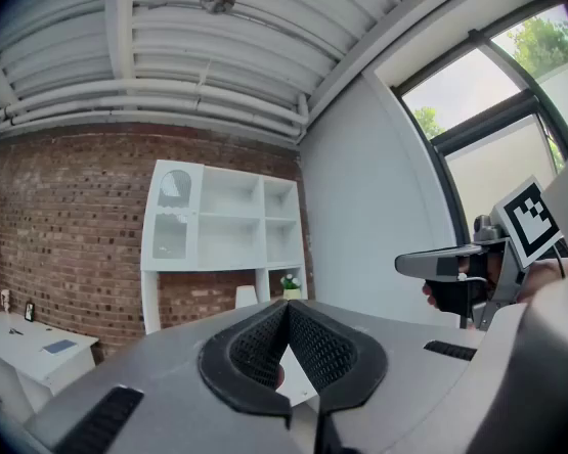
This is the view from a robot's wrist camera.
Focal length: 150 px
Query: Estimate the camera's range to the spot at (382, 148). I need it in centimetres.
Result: ~90 centimetres
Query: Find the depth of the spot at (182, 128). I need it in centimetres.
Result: ~116 centimetres
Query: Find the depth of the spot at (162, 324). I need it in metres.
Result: ~0.80 metres
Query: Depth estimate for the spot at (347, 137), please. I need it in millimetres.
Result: ~1150 millimetres
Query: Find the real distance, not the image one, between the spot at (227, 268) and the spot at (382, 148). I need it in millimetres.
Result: ~1272 millimetres
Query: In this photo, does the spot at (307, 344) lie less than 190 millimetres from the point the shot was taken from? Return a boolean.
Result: true
